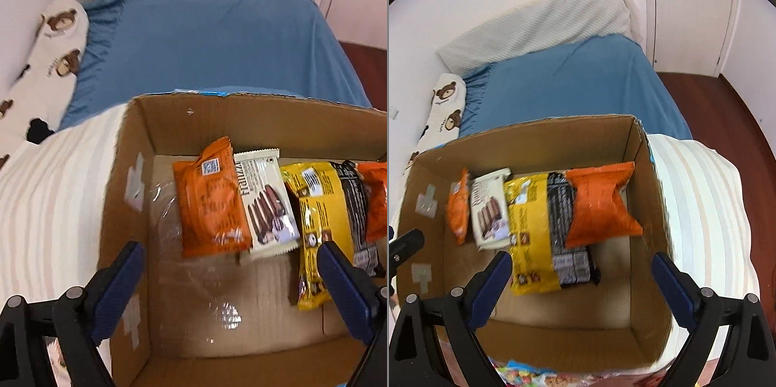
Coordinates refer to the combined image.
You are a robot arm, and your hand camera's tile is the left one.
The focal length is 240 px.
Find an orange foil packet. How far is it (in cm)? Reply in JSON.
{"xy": [211, 202], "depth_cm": 21.5}
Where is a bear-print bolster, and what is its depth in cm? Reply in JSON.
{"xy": [33, 83], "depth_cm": 65.8}
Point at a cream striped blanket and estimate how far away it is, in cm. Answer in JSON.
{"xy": [37, 207], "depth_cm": 23.6}
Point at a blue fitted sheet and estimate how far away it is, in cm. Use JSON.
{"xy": [212, 41], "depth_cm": 84.5}
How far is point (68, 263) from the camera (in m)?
0.217
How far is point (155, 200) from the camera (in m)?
0.244
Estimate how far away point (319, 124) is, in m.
0.222
